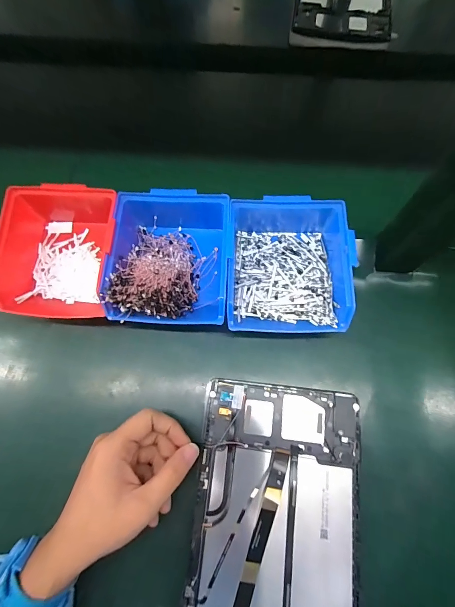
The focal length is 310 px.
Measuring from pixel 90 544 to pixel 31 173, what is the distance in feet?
2.26

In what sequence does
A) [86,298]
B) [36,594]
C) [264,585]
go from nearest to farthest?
[36,594]
[264,585]
[86,298]

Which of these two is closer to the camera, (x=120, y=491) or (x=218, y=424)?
(x=120, y=491)

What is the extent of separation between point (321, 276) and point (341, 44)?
0.43m

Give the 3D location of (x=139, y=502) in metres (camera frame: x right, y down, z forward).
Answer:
(-0.070, 0.158, 0.249)

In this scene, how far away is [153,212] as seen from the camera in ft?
1.18

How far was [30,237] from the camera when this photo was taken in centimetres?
36.4

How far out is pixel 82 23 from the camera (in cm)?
96.9

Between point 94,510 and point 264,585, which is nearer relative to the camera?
point 94,510

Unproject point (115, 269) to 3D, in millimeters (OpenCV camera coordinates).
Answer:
(-113, -34, 316)

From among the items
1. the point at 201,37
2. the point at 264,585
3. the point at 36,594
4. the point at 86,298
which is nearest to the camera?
the point at 36,594

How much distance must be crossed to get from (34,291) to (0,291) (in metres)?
0.04

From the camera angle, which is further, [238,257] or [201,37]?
[201,37]

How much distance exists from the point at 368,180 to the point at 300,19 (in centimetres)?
33.0

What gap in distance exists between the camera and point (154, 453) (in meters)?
0.30

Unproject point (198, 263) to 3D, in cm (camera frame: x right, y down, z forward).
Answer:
(-3.5, -4.7, 37.0)

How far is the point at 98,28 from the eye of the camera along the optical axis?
37.83 inches

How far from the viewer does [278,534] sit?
286mm

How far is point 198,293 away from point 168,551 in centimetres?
26.2

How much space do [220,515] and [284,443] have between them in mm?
87

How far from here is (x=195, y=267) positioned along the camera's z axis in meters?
0.37

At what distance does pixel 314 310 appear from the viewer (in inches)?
13.08

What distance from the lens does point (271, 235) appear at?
0.38 meters
